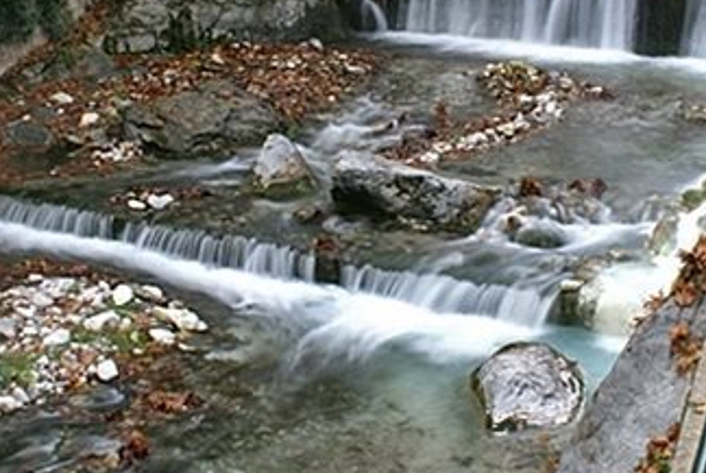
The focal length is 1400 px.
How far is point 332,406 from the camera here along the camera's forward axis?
1011 cm

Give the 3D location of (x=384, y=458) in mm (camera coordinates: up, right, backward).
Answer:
(-1448, 211, -9287)

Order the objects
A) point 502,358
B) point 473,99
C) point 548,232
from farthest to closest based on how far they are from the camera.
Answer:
point 473,99
point 548,232
point 502,358

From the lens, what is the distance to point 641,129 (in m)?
15.5

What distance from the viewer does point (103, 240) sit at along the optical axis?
12971mm

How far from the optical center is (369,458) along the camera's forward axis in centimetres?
929

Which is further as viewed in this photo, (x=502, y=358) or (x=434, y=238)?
(x=434, y=238)

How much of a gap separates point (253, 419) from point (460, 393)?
1.48 m

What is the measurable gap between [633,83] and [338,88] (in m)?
3.71

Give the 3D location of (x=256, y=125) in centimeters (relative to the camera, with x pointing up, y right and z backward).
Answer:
(124, -108, -1560)

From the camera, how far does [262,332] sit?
11.3 metres

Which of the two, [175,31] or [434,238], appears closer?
[434,238]

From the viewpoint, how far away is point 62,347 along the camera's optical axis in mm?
10748

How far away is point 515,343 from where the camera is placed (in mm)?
10330

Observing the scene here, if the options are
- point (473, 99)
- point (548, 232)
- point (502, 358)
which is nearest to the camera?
point (502, 358)

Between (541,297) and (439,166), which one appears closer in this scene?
(541,297)

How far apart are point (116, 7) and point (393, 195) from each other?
6.38 metres

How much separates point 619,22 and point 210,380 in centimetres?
1065

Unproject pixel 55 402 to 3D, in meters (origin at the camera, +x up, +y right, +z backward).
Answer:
(-1.16, -2.09, -10.16)

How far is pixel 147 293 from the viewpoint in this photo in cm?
1169

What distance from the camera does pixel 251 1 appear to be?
61.6 feet

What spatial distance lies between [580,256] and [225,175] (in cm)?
410

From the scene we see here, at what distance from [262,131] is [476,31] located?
19.0ft
